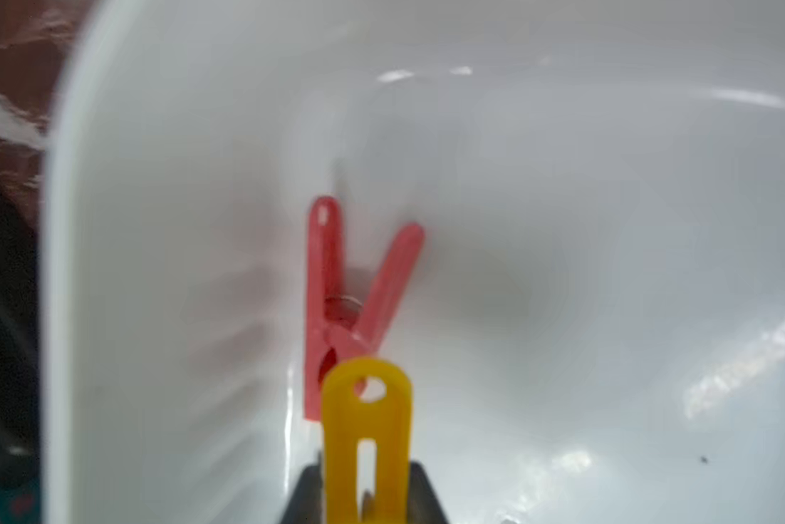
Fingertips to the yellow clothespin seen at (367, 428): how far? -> 0.9 in.
